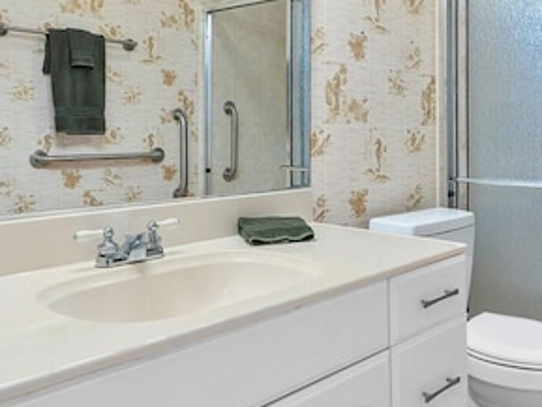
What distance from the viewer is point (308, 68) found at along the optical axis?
1775 millimetres

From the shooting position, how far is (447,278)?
1.40 m

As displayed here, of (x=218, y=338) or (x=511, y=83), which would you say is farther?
(x=511, y=83)

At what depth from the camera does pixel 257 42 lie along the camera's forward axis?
1689 mm

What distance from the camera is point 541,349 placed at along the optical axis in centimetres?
172

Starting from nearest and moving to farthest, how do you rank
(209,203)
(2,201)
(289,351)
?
(289,351)
(2,201)
(209,203)

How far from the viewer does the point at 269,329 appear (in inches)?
40.5

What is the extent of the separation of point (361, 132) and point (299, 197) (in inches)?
12.6

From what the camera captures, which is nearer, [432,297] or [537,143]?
[432,297]

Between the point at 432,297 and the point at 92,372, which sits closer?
the point at 92,372

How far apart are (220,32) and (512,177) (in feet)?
3.88

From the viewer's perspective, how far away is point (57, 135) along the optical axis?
1355 millimetres

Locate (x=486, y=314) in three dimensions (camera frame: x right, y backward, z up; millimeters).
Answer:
(739, -2038, -378)

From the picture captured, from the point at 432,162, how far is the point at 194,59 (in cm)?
106

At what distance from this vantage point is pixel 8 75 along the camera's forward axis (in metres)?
1.27

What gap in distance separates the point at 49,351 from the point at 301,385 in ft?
1.39

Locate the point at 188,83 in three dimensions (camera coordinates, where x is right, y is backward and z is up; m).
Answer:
(-0.20, -1.54, 0.30)

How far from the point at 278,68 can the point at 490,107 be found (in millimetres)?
891

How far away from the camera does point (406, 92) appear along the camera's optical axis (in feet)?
6.81

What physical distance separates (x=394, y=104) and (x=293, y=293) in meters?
1.15

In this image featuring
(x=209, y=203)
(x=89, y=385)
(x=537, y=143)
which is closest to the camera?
(x=89, y=385)

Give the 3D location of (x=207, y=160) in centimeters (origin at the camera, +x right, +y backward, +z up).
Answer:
(-16, -161, 12)

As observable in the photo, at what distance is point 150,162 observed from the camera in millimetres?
1509
